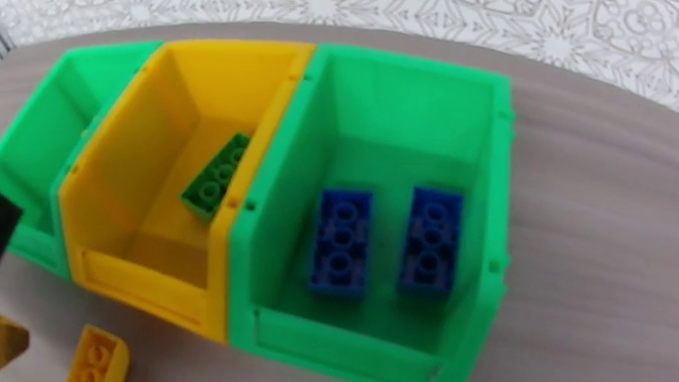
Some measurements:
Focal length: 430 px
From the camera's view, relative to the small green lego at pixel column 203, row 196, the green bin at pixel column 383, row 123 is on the right.
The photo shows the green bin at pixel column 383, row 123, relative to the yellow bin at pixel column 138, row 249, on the right.
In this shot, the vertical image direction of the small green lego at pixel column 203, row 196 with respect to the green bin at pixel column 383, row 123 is down.
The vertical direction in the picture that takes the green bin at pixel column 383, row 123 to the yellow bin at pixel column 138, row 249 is down.
